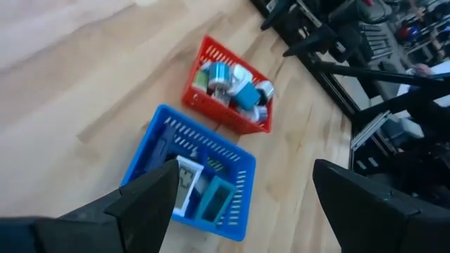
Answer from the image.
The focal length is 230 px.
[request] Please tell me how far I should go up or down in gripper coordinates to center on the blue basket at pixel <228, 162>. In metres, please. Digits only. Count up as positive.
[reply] -0.105
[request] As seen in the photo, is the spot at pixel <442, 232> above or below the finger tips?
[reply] below
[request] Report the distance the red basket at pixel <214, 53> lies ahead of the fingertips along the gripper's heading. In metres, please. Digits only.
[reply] 0.303
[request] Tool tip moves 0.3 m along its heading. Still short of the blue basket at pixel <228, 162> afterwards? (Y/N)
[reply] N
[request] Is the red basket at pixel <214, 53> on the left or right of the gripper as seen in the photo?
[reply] left
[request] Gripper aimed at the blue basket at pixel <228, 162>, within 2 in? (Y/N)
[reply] N
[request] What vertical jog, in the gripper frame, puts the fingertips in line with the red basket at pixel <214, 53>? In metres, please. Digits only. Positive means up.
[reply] 0.045
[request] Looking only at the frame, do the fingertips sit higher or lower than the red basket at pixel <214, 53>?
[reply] lower
